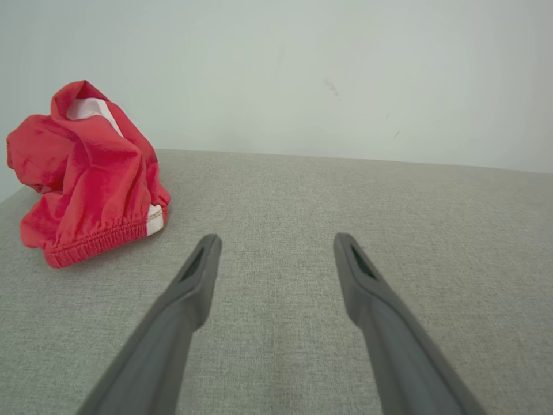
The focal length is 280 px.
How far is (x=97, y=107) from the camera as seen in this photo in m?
0.266

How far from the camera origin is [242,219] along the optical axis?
0.282m

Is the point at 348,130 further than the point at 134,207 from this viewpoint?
Yes

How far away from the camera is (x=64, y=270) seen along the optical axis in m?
0.222

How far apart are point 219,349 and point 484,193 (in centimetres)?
35.9

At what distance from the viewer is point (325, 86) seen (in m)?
0.575

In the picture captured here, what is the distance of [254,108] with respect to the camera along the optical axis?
0.592 meters

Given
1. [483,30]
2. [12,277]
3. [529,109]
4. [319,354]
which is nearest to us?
[319,354]

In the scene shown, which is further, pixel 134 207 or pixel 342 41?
pixel 342 41

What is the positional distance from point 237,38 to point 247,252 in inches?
17.86

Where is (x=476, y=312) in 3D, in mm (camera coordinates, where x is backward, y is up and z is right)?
(-214, -78, 149)

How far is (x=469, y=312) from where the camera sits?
0.213 metres

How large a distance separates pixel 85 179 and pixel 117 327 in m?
0.123

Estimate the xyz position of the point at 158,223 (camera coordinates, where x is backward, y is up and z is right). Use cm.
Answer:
(-24.7, -1.4, -10.4)

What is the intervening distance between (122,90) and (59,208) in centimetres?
42.9

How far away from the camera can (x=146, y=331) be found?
0.210 feet

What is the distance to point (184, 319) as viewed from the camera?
7.2 cm
